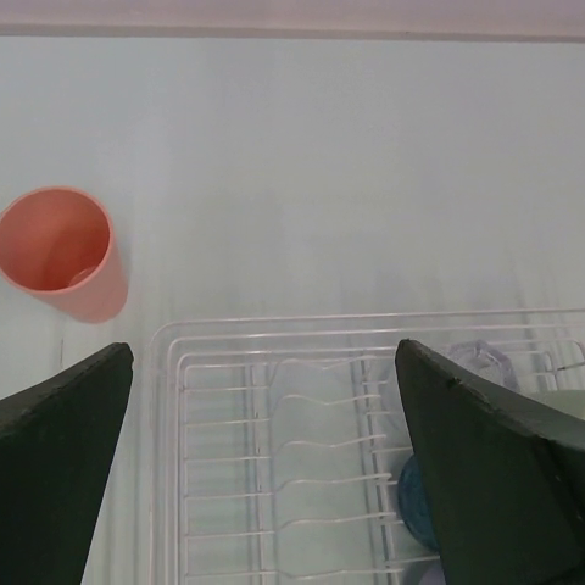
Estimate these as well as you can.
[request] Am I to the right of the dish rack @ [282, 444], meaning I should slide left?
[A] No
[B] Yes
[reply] [A]
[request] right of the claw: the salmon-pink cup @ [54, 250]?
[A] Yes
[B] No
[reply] [B]
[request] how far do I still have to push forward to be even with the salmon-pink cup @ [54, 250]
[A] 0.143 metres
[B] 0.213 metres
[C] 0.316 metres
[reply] [B]
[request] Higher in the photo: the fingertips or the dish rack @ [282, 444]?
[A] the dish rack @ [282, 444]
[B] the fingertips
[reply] [B]
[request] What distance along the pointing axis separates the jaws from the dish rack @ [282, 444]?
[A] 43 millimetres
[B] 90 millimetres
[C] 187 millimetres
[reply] [B]
